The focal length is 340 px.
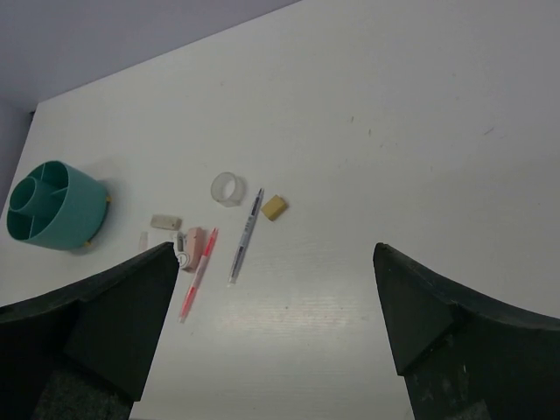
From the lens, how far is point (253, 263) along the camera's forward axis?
19.05 inches

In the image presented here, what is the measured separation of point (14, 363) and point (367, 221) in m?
0.41

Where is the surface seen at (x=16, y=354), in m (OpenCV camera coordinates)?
(-0.049, 0.027, 0.062)

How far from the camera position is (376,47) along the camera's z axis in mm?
530

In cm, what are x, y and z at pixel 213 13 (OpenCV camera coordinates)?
(-14.3, -37.7, 66.1)

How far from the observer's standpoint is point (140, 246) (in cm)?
57.3

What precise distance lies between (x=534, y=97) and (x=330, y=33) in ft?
1.06

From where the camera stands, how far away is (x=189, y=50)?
710mm

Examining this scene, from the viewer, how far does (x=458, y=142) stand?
43.1cm

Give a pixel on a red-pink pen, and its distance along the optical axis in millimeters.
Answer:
(199, 273), 513 millimeters

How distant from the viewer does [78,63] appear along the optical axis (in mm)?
768

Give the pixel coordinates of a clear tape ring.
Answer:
[228, 188]

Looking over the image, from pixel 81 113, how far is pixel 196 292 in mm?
561

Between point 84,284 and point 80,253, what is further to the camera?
point 80,253

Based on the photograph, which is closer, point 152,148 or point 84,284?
point 84,284

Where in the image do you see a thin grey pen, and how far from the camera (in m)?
(247, 234), 0.500 m

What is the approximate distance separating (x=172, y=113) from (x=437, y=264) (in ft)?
1.76

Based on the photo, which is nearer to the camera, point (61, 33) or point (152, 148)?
point (152, 148)

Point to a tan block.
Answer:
[274,206]

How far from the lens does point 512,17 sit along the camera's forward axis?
1.512ft

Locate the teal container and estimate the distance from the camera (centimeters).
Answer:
[57,205], 57.5 centimeters

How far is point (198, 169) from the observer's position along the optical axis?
1.922 feet
